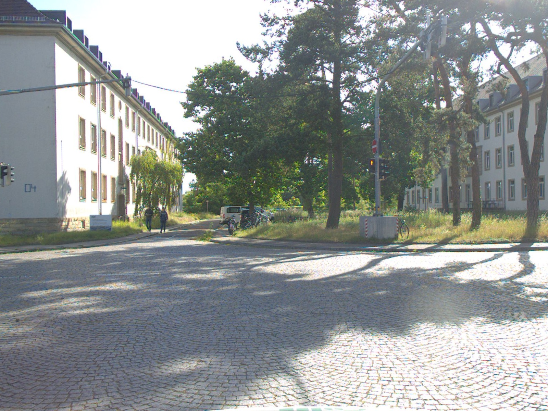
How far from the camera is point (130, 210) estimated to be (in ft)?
180

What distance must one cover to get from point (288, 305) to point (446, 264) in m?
7.43

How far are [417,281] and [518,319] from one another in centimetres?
381

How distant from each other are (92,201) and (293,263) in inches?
1169

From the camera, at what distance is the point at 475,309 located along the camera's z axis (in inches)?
326

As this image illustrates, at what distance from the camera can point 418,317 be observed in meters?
7.79

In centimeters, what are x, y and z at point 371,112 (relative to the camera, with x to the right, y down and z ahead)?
(519, -475, 2930)

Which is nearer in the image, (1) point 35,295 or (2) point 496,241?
(1) point 35,295

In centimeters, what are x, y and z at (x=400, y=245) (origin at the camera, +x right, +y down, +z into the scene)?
(506, 151, 2198)

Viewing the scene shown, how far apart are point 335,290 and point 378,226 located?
1339 centimetres

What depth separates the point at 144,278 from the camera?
12.5 metres

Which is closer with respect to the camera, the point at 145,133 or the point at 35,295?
the point at 35,295

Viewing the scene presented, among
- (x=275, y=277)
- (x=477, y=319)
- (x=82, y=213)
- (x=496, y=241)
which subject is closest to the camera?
(x=477, y=319)

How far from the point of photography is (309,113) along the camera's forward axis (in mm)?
26577

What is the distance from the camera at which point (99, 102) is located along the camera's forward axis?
1721 inches

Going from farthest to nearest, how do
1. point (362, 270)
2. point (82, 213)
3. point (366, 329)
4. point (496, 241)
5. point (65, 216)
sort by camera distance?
point (82, 213) → point (65, 216) → point (496, 241) → point (362, 270) → point (366, 329)

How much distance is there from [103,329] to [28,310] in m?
2.46

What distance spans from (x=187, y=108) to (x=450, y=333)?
3824cm

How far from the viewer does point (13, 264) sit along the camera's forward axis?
1644 cm

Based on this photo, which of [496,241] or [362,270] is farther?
[496,241]

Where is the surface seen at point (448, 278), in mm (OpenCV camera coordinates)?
(3713, 1488, 11650)

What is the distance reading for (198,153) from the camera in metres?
43.5

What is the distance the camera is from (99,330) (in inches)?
280
